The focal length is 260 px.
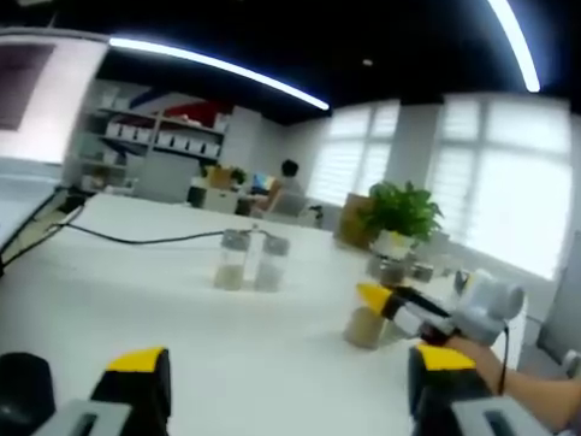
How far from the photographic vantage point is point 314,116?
481.6cm

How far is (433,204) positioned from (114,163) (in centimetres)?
517.6

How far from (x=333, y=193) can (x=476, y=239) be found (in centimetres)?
238.5

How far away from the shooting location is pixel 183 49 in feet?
8.89

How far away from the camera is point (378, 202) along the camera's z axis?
1089 mm

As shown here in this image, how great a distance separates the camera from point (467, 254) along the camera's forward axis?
79.39 inches

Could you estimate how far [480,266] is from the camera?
6.124 feet

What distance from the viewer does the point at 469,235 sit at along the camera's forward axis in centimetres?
204.5

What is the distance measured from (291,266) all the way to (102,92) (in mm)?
5506

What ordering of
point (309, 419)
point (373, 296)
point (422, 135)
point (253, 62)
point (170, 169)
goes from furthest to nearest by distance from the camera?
point (253, 62)
point (422, 135)
point (170, 169)
point (373, 296)
point (309, 419)

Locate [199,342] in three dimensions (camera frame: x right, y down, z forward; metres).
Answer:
(-0.098, 0.130, 0.230)

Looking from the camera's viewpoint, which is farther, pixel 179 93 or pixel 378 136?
pixel 179 93

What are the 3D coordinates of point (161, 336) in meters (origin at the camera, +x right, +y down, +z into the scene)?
(-0.136, 0.121, 0.217)

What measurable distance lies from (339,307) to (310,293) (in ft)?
0.21

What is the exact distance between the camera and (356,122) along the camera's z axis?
3786 millimetres

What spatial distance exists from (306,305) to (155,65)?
5570 mm

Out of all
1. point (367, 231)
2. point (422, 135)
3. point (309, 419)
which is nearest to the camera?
point (309, 419)

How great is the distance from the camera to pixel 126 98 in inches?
154.84

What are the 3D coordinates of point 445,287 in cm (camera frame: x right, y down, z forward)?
(62.0, 26.2, 83.7)

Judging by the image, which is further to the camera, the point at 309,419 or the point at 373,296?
the point at 373,296

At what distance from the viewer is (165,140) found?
4.34 metres

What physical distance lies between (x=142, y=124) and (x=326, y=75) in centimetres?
360.7

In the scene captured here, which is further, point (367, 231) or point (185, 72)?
point (185, 72)
